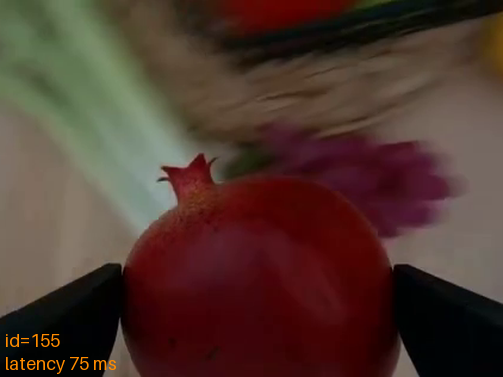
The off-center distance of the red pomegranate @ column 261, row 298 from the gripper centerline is 0.3 cm left.
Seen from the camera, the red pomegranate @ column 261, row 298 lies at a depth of 8.2 cm.
